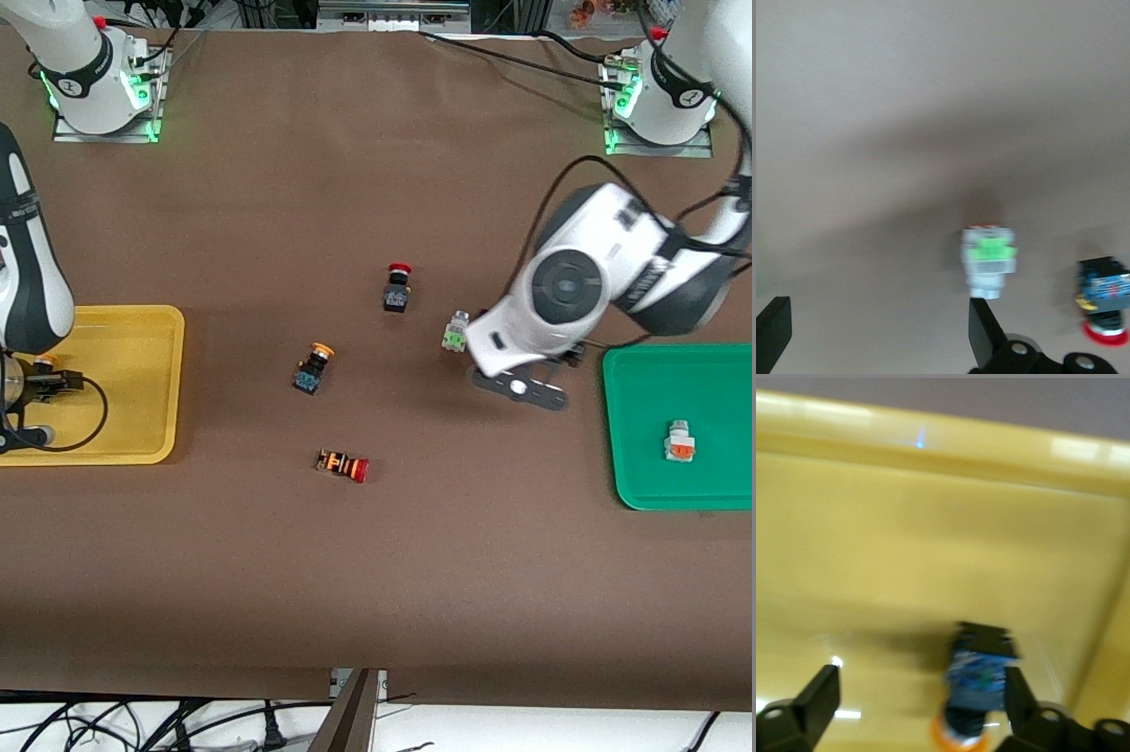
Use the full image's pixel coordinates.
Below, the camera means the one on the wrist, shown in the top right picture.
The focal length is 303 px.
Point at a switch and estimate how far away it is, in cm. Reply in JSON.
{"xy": [989, 261], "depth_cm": 25.8}
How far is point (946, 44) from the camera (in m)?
0.230
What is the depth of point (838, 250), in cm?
28.8
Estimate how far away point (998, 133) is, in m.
0.252
